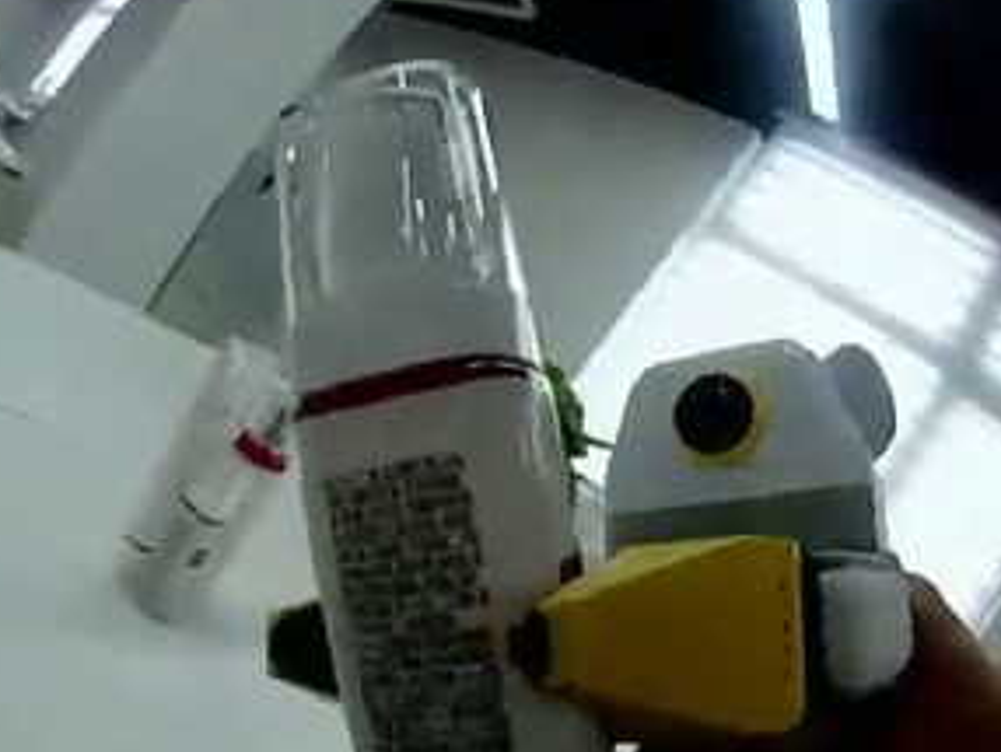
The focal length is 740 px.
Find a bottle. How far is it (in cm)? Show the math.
Position in the image: (439, 494)
Endpoints: (317, 559), (572, 515)
Span in pixels = √((572 − 317)² + (559 − 515)²) = 259 px
Real span ≈ 3.0 cm
Distance from the camera = focal length × real span / span in pixels = 740 × 3.0 / 259 = 8.6 cm
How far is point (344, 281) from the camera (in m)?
0.084
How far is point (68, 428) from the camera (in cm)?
57.5
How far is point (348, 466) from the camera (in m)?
0.082
